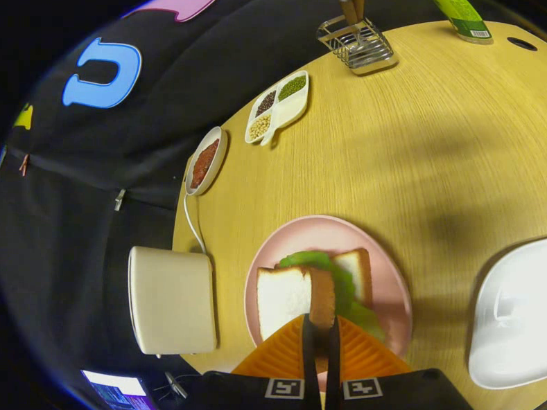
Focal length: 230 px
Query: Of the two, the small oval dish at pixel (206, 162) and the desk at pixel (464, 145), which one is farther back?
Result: the small oval dish
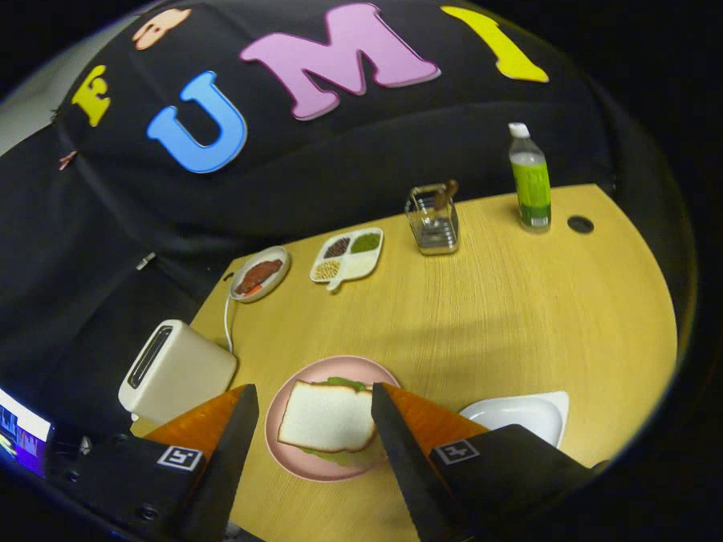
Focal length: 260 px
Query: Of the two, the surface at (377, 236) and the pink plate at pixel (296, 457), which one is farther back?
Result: the surface at (377, 236)
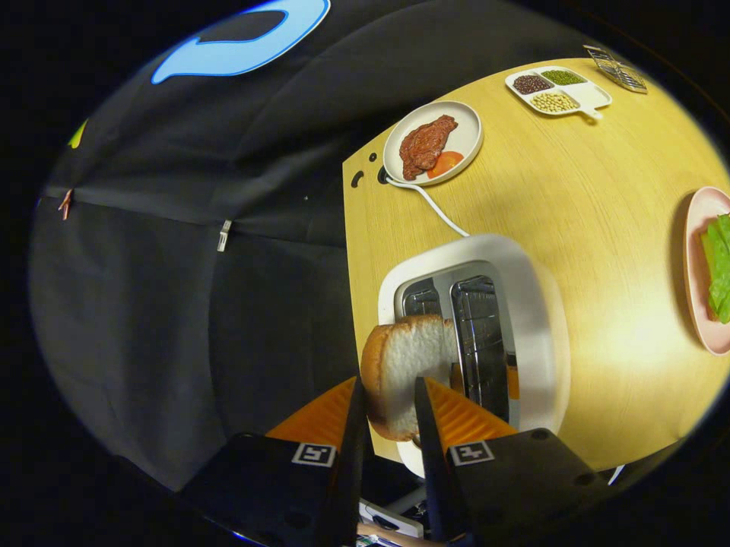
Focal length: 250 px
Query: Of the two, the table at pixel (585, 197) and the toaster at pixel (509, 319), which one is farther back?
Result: the table
